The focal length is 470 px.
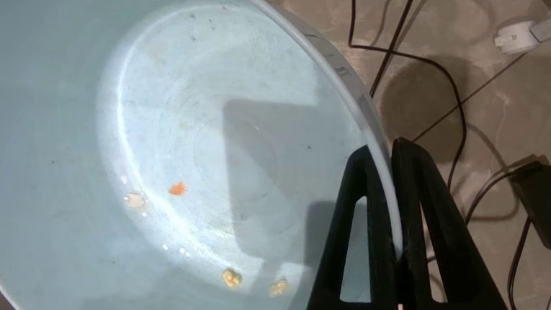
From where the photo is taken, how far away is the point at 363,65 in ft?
1.96

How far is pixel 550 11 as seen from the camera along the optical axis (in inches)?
21.98

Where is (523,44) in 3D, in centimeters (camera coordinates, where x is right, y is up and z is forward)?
(30.0, 13.5, 52.7)

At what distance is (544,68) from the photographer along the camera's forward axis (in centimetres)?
56.3

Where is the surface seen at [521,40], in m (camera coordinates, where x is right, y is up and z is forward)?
(0.296, 0.140, 0.526)

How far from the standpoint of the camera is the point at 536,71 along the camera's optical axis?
56.5 cm

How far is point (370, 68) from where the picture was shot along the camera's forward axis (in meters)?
0.60

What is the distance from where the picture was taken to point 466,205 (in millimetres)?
585

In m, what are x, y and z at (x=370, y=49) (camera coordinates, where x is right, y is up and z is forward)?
(0.124, 0.136, 0.596)

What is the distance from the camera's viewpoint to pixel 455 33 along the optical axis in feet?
1.90

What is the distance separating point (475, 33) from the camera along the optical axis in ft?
1.88

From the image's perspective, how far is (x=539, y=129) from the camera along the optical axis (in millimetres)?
568
